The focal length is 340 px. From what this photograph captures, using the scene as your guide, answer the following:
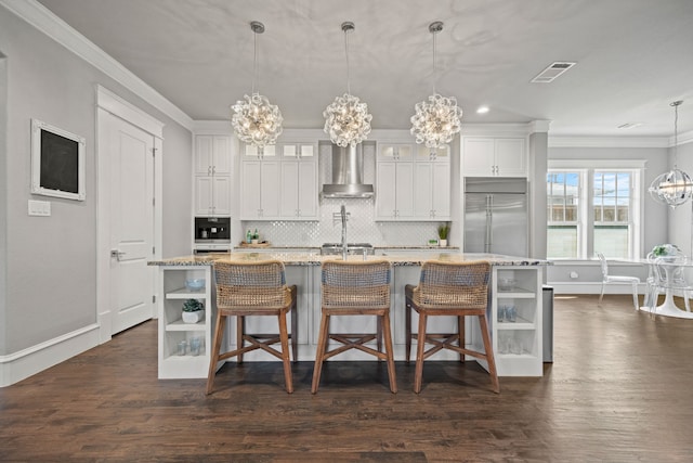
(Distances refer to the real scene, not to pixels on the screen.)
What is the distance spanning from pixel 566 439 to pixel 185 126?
5489 mm

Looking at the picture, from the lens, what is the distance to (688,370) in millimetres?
2682

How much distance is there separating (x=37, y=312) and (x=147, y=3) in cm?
249

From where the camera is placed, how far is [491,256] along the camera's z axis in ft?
9.66

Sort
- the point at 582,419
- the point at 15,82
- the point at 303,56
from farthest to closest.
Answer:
the point at 303,56
the point at 15,82
the point at 582,419

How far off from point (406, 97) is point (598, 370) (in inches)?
134

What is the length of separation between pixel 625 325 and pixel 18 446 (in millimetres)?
5498

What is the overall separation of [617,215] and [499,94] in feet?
13.3

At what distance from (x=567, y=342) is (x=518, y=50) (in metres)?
2.89

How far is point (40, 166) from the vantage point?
2.61m

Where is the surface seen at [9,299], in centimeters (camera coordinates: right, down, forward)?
(-240, 48, 238)

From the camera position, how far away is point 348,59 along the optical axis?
3244mm

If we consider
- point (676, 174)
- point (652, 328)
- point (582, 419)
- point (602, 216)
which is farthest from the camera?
point (602, 216)

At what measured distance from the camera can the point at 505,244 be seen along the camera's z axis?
5156mm

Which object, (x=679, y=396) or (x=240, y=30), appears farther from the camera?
(x=240, y=30)

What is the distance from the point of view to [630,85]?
12.7ft

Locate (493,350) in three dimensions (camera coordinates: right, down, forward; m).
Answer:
(1.11, 0.90, 2.54)

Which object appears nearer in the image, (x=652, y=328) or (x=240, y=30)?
(x=240, y=30)

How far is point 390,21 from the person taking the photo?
267 cm

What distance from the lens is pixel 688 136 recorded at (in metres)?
5.75

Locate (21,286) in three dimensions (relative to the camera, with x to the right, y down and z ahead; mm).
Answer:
(-2395, 406, 2471)

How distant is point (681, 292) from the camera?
5.35m

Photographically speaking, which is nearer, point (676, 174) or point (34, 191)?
point (34, 191)
